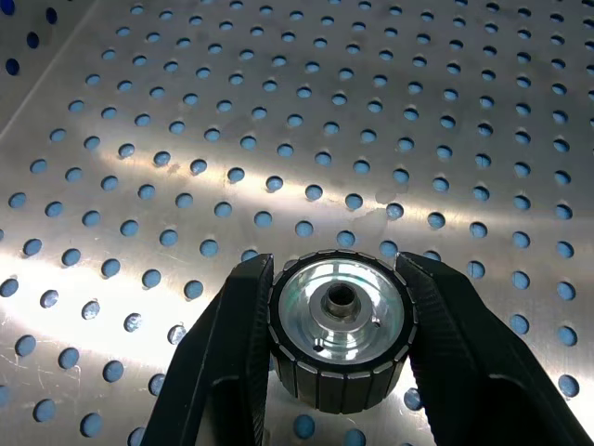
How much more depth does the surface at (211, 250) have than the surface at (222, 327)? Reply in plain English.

It's 6.9 centimetres farther away.

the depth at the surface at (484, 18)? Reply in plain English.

The surface at (484, 18) sits about 18.8 centimetres away.

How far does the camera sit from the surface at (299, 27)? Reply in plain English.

18.5 centimetres from the camera.

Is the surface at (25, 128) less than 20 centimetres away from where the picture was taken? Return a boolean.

true

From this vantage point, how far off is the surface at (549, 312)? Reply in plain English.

Its depth is about 12.6 centimetres.

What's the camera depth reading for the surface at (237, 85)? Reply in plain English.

The surface at (237, 85) sits about 16.9 centimetres away.

